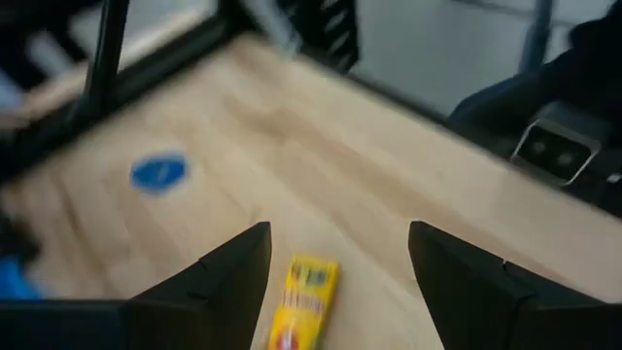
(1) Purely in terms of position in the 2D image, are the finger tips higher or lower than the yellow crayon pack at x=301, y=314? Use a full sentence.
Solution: The finger tips are higher in the 2D image.
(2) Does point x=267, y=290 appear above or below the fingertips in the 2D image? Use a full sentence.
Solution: In the 2D image, point x=267, y=290 is below the fingertips.
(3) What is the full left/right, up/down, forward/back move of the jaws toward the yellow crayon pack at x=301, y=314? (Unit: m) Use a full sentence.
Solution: The hand-frame displacement from the fingertips to the yellow crayon pack at x=301, y=314 is 0.018 meters to the left, 0.097 meters down and 0.065 meters forward.
